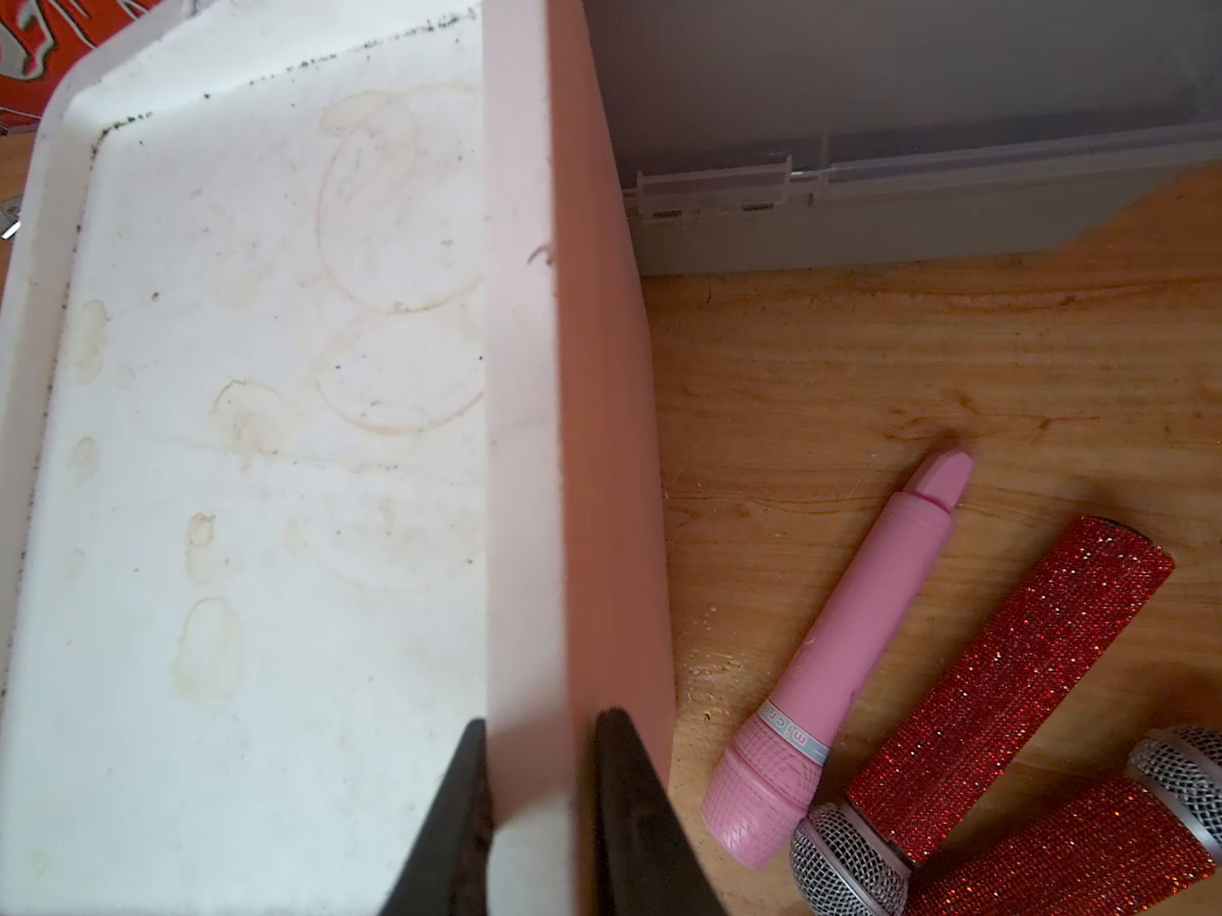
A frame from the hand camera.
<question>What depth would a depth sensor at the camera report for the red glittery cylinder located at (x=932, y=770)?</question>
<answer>26.2cm</answer>
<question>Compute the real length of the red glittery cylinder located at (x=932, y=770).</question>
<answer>18.3cm</answer>
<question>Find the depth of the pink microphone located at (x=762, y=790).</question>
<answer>27.6cm</answer>
